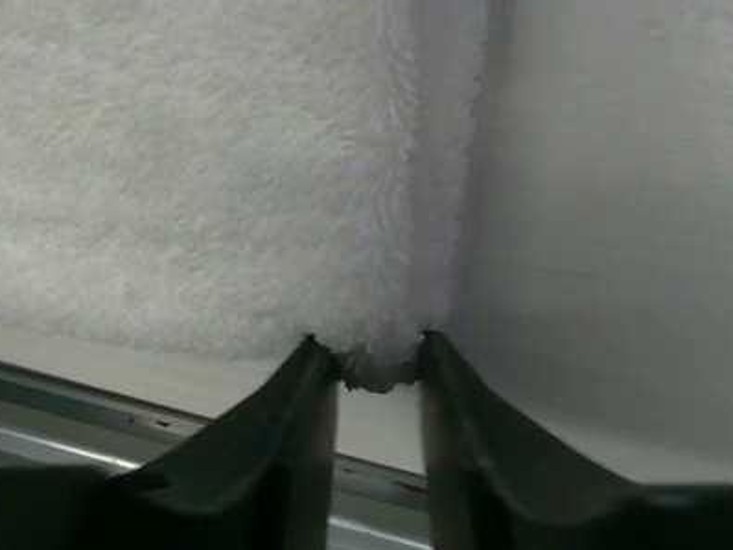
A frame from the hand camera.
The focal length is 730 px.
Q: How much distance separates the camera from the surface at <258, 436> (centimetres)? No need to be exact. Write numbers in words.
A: nine centimetres
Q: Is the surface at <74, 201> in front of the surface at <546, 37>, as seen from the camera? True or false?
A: false
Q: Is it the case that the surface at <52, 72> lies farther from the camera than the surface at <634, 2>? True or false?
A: true
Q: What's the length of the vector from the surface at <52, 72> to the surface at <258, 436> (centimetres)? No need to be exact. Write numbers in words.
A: eight centimetres
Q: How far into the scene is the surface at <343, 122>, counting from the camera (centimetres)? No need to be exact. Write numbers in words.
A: twelve centimetres
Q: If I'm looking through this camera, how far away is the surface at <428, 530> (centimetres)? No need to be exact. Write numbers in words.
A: eighteen centimetres
